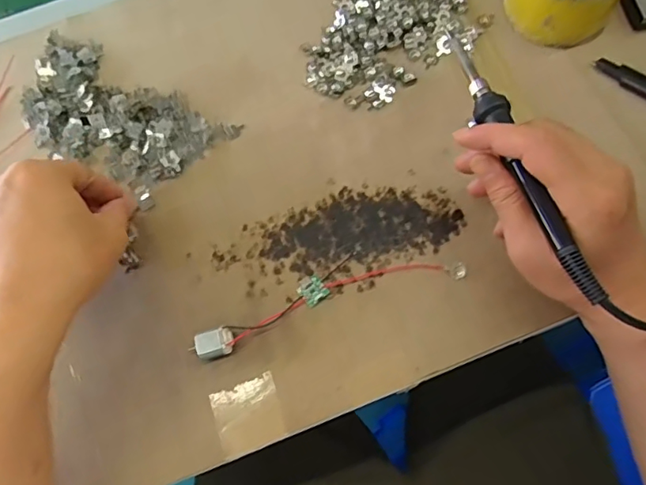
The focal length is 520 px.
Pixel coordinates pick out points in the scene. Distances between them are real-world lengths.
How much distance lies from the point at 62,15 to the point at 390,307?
390mm

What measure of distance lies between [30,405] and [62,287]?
64mm

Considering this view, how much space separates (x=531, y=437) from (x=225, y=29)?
479 millimetres

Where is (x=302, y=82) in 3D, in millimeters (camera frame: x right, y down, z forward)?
(-17, -132, 435)

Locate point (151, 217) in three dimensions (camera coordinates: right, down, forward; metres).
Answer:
(-0.132, -0.019, 0.406)

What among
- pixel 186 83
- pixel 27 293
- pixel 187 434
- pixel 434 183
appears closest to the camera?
pixel 27 293

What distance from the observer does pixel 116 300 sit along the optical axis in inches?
15.05

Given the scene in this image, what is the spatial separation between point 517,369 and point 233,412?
1.030 ft

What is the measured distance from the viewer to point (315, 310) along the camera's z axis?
373 millimetres

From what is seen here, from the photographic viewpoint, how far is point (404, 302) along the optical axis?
37.0 centimetres

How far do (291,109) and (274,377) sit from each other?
21.1 cm

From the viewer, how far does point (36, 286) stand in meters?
0.286

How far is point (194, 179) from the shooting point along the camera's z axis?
412 millimetres

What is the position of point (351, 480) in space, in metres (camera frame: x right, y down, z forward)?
(0.027, 0.224, 0.488)

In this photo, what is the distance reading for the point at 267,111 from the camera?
428mm

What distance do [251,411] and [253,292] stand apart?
83 mm

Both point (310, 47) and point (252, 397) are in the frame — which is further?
point (310, 47)

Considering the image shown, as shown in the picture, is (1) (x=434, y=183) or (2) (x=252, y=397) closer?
(2) (x=252, y=397)

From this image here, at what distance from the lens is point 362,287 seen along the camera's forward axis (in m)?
0.375

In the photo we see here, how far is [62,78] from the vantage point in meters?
0.444

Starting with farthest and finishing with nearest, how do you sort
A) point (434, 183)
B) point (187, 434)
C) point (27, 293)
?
1. point (434, 183)
2. point (187, 434)
3. point (27, 293)

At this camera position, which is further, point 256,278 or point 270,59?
point 270,59

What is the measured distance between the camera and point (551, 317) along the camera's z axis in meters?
0.354
